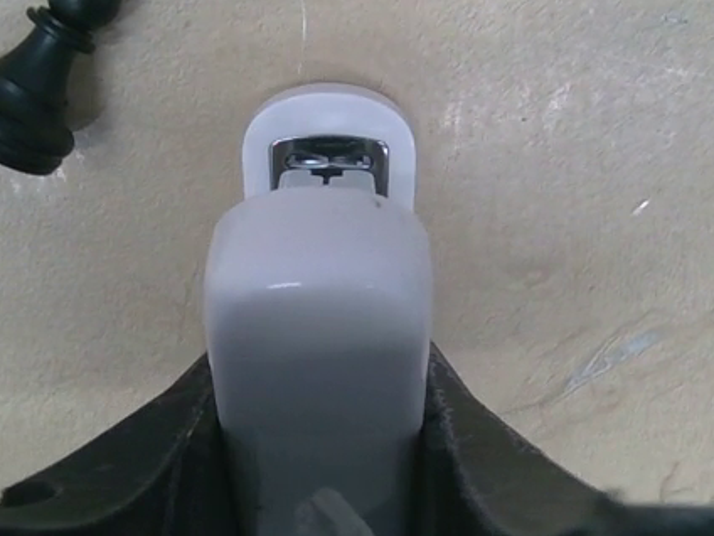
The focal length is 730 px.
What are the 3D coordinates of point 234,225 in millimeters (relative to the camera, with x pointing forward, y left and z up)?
(88, 15, 5)

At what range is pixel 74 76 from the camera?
12.1 cm

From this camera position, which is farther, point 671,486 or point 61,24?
point 671,486

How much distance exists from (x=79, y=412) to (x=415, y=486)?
0.087 metres

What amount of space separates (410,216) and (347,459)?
0.112 feet

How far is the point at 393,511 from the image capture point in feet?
0.347

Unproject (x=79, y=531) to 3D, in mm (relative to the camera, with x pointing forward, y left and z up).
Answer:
(60, 22, -21)

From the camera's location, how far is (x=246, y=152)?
4.86 inches

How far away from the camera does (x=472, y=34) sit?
0.399 ft

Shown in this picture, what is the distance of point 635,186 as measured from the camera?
0.138 meters

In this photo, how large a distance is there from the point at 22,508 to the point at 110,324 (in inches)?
3.30

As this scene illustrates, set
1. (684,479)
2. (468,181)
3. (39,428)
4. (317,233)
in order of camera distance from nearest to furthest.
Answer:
(317,233), (468,181), (39,428), (684,479)

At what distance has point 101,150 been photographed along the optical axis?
0.128 m

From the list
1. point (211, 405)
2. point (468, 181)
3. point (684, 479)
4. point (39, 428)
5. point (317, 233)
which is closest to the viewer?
point (317, 233)

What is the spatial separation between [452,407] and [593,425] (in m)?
0.081

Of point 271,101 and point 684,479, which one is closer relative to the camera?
point 271,101

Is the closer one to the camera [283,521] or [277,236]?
[277,236]

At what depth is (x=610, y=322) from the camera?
0.509 feet

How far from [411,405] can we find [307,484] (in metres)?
0.020

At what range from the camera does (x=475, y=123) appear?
0.426 feet

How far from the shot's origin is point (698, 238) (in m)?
0.146

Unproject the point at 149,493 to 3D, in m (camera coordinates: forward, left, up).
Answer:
(0.078, 0.022, -0.024)

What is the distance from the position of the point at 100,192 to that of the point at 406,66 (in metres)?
0.060
